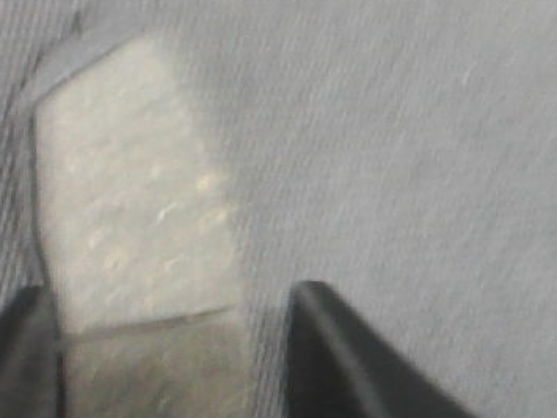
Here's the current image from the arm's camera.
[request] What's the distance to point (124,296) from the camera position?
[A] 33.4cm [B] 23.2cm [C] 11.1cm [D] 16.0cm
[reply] [C]
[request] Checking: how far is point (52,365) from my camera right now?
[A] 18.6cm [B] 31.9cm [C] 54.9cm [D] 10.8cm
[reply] [D]
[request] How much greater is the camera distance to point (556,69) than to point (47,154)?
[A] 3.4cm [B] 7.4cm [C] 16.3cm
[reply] [B]
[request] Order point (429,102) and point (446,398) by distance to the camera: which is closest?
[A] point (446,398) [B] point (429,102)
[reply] [A]
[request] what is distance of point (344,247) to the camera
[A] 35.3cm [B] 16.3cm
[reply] [B]
